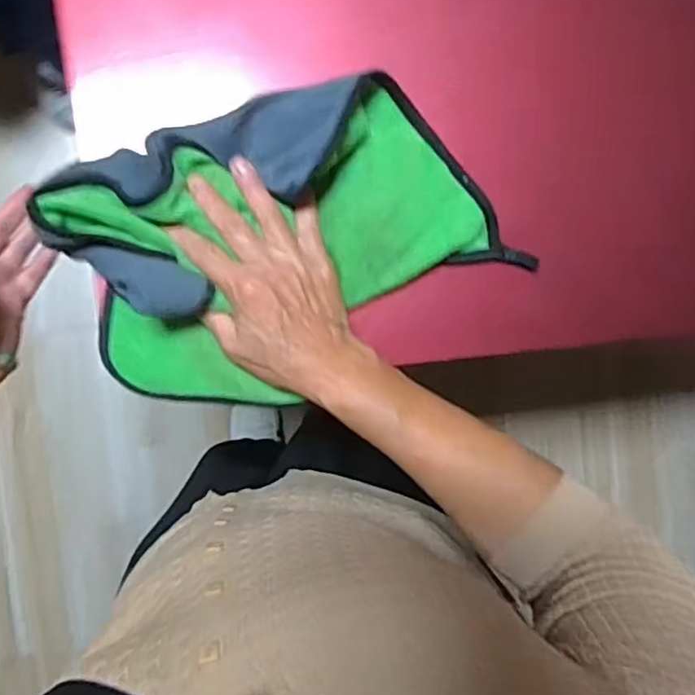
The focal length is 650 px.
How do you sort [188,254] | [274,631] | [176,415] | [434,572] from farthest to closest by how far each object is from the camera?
[176,415], [188,254], [434,572], [274,631]

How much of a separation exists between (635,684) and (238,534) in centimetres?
20.6

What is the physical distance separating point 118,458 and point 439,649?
43.74 inches

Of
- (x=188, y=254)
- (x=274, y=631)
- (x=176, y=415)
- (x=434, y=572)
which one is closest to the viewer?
(x=274, y=631)

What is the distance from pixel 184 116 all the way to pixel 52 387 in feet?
3.026

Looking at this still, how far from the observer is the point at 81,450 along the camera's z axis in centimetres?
123.9

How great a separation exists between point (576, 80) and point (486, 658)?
1.700 ft

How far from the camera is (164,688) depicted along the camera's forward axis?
0.842ft

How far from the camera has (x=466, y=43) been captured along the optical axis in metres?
0.536

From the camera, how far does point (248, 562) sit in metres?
0.326

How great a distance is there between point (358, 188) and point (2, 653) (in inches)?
48.80

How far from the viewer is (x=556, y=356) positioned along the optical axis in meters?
1.334

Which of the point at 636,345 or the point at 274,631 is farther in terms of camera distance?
the point at 636,345

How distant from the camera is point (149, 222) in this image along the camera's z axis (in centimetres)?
42.0

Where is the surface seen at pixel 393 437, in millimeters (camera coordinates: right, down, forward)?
(29, 57, 412)

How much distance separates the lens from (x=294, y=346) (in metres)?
0.413

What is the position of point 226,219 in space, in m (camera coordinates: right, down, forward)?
(-0.079, -0.083, 0.425)

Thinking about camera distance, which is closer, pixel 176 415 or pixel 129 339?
pixel 129 339

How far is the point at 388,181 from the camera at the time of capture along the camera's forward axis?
0.449 meters

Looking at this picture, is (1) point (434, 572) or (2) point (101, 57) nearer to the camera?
(1) point (434, 572)

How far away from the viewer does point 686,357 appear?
133.2cm

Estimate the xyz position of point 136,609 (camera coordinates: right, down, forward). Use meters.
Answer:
(-0.112, 0.139, 0.345)

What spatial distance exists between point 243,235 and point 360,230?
0.080 meters
